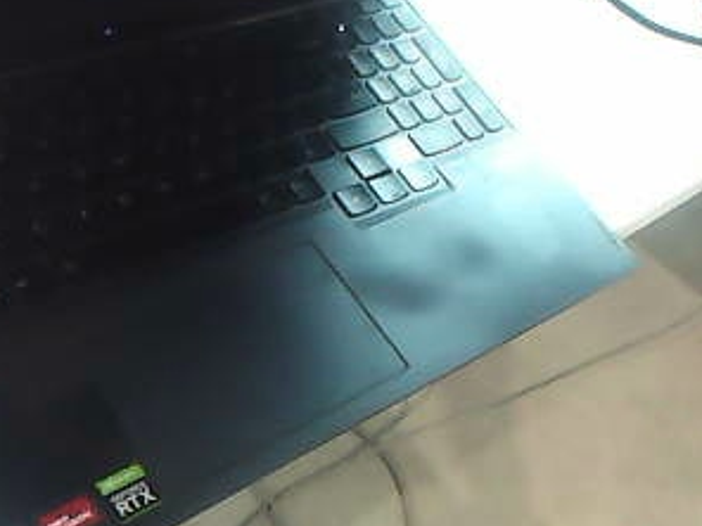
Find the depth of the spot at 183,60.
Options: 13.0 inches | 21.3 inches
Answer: 21.3 inches
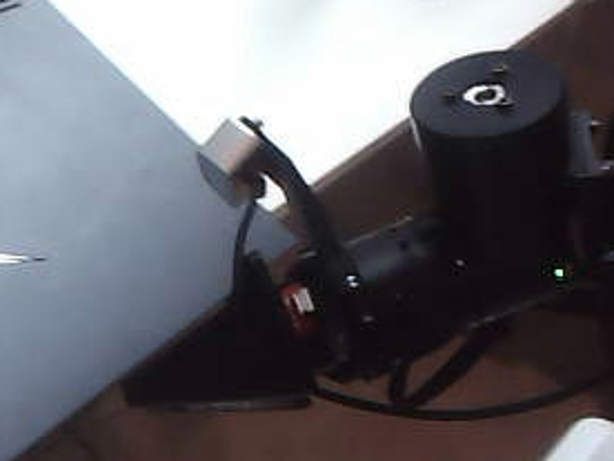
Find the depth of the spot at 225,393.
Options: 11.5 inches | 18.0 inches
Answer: 18.0 inches
